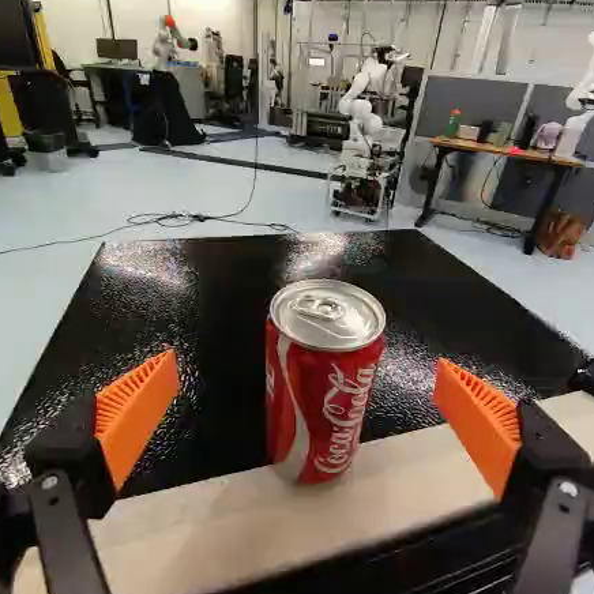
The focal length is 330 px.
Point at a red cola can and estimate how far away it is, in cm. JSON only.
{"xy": [326, 324], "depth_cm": 14.5}
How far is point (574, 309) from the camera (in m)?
1.976
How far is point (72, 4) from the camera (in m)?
4.814
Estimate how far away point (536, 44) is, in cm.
581.4
